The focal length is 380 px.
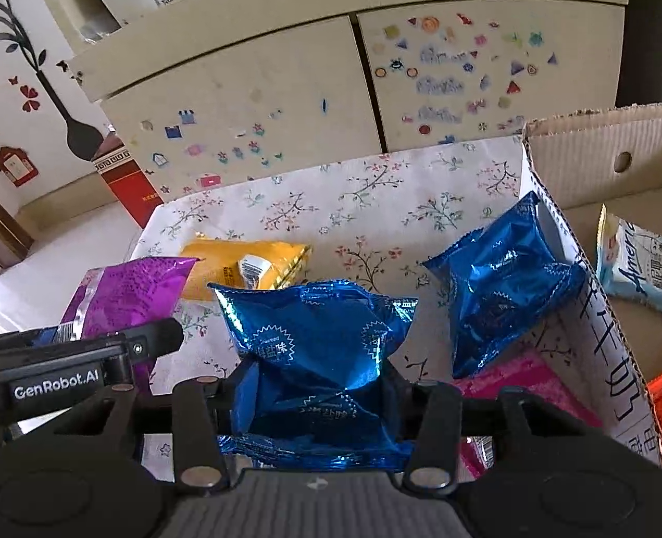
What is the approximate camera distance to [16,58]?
637 millimetres

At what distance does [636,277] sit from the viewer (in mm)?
188

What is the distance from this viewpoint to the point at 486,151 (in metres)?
0.342

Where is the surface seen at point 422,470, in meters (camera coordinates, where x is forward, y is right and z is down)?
(0.059, 0.016, 0.034)

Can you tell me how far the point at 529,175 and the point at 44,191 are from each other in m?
1.338

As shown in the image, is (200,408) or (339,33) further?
(339,33)

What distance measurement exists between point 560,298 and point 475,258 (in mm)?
52

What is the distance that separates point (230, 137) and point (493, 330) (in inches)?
11.86

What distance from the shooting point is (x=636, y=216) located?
0.232 metres

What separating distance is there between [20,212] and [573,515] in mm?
1526

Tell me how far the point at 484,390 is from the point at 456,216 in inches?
6.28

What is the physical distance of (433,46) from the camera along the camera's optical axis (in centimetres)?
28.5

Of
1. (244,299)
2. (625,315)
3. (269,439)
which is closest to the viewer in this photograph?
(269,439)

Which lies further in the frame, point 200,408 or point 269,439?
point 269,439

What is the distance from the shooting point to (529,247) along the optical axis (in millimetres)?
193

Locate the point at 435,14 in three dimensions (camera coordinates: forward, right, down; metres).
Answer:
(0.262, 0.088, -0.210)

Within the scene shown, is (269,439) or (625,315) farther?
(625,315)

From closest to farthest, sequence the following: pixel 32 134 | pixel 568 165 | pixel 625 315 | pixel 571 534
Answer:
pixel 571 534, pixel 625 315, pixel 568 165, pixel 32 134

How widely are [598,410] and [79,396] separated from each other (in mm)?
246

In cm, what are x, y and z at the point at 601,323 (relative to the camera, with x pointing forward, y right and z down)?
(15.6, 13.4, 2.6)

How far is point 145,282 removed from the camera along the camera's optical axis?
0.197 meters

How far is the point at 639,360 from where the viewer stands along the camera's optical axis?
0.175 metres

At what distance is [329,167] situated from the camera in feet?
1.263
